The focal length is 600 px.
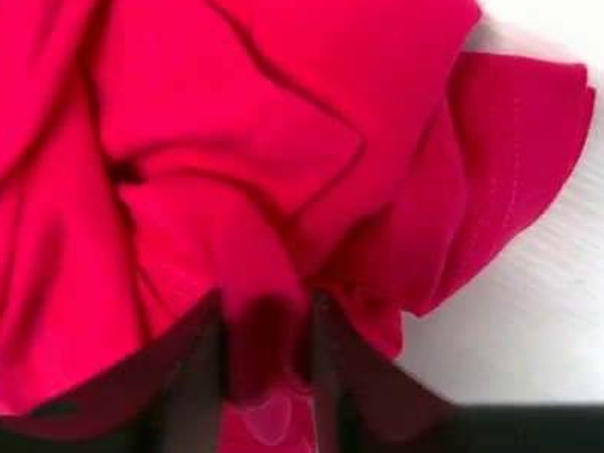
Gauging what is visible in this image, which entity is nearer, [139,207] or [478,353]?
[139,207]

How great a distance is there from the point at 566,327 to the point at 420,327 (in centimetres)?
4.5

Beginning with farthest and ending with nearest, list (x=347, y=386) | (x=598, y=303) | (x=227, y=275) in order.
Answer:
1. (x=598, y=303)
2. (x=227, y=275)
3. (x=347, y=386)

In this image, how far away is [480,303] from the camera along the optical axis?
18.9 centimetres

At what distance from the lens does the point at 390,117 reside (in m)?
0.145

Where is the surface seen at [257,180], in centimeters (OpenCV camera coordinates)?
(-1.1, -1.1, 14.6)

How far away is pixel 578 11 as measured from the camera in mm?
152

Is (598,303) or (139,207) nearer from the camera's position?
(139,207)

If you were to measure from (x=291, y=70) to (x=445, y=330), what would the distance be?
0.102 m

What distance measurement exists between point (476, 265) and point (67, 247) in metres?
0.109

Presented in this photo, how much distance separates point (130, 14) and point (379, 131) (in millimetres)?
71

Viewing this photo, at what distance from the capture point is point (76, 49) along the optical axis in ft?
0.502

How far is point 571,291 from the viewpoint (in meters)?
0.178

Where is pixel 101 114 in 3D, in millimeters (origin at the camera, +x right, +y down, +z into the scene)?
(-53, -29, 156)

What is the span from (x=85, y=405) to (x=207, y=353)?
3.6 cm

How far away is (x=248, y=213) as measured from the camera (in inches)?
5.62

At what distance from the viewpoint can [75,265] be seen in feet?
0.512

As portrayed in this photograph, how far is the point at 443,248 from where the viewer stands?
152mm

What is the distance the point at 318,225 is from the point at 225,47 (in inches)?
1.96

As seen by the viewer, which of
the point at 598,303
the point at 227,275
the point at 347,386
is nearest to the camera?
the point at 347,386

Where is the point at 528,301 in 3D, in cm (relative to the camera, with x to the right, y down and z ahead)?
(7.0, 2.3, 18.4)

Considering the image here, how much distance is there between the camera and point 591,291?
6.92 inches
